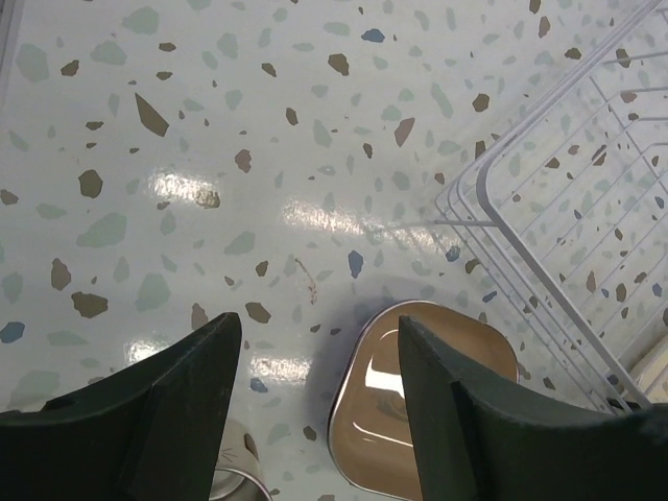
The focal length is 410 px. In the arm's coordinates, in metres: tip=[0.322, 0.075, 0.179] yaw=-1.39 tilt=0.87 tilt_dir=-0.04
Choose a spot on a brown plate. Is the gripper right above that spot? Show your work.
Brown plate: at (370, 440)
Going straight down, the gripper lands at: (271, 286)
Error right in the image ~ 0.078 m
Error up in the image ~ -0.124 m
Image right, in the arm's axes = (cos(yaw), sin(yaw)) = (cos(-1.39), sin(-1.39)) = (0.180, -0.984)
Image up, in the arm's axes = (-sin(yaw), cos(yaw)) = (0.984, 0.180)
Move = error right * image right + error up * image up = 0.078 * (0.180, -0.984) + (-0.124) * (0.984, 0.180) = (-0.108, -0.099) m
Target = tip + move = (0.322, 0.075) + (-0.108, -0.099) = (0.214, -0.024) m
Length of the move = sqrt((-0.108)**2 + (-0.099)**2) = 0.147 m
Lined up (within 0.02 m)? 0.147 >= 0.02, so no
